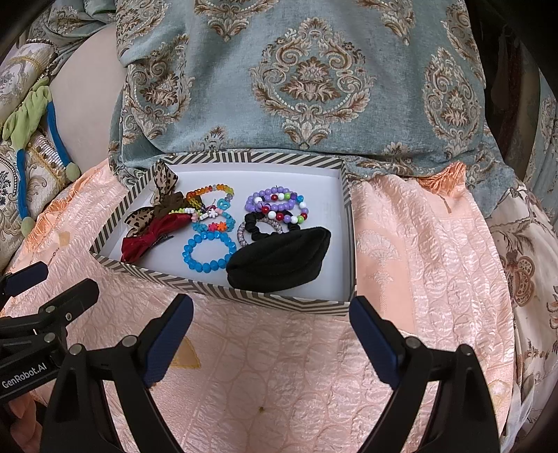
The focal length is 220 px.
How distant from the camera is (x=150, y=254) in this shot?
249mm

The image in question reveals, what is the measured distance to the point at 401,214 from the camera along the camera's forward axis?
10.48 inches

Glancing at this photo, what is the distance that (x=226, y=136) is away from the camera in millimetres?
356

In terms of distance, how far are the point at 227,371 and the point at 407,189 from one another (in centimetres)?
32.3

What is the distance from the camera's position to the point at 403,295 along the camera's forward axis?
186mm

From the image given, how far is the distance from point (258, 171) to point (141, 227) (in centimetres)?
20.2

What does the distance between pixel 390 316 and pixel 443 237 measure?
0.450ft

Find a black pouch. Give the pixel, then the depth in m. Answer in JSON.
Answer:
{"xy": [279, 260], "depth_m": 0.187}

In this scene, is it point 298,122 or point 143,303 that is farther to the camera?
point 298,122

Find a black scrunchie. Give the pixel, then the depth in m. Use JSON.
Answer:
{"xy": [264, 226], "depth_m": 0.268}

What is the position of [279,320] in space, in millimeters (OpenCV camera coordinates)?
(9, 77, 190)

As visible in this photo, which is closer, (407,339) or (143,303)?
(407,339)

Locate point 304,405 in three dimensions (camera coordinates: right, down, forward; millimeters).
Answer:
(28, 135, 131)

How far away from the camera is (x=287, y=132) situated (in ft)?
1.098

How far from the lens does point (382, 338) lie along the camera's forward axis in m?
0.066

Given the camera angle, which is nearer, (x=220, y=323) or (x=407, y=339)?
(x=407, y=339)

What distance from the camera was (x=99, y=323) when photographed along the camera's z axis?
0.179m

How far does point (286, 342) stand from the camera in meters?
0.175

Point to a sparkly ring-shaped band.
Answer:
(242,233)

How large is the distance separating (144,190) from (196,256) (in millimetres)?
186
